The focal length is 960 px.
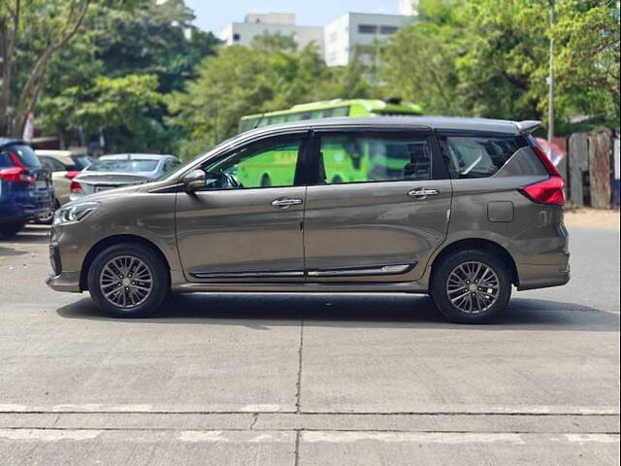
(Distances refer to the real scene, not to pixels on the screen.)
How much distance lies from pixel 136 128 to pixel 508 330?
141 ft

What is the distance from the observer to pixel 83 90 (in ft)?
150

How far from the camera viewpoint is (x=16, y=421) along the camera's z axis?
5531 mm

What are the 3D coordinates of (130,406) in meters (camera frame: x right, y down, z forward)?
(-1.09, 1.04, 5.81)

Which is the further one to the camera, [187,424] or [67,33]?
[67,33]

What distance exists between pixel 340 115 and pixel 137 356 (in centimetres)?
1656

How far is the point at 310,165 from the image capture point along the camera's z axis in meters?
8.55

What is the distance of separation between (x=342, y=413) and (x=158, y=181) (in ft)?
11.7

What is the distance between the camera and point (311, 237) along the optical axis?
8406 mm

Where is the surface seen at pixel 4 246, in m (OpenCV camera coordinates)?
(-3.80, 0.16, 11.96)

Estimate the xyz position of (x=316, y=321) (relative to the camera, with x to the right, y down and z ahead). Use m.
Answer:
(0.06, 0.78, 8.51)

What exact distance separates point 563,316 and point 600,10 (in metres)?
2.86

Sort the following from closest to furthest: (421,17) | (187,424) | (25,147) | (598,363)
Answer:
(187,424)
(598,363)
(25,147)
(421,17)

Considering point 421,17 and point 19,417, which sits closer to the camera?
point 19,417

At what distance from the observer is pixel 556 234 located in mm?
8539

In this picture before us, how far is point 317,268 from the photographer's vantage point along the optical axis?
333 inches

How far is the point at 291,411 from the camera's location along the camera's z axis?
5.78m

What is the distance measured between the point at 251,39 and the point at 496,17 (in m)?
44.9

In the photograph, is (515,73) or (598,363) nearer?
(598,363)

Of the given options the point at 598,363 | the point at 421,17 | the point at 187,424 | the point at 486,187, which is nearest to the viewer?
the point at 187,424

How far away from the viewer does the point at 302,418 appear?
5.64 m

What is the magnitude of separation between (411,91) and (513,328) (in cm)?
3768

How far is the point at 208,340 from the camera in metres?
7.60
